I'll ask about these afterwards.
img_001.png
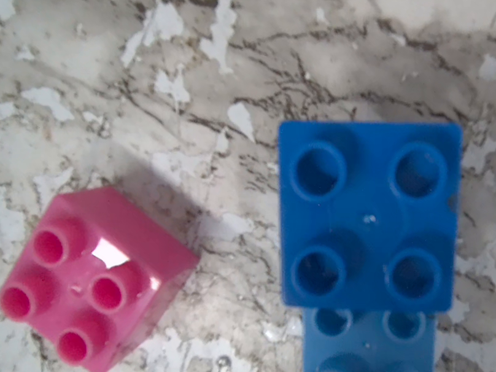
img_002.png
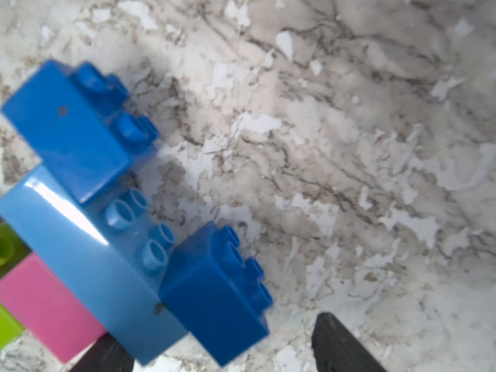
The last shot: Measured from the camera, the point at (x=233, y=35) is 9.3 cm away.
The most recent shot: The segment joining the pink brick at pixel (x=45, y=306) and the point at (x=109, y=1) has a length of 9.5 cm.
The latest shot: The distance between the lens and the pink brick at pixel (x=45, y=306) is 6.8 cm.
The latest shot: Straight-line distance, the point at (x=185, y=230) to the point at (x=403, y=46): 10.5 cm.
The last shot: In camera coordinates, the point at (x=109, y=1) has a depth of 8.4 cm.
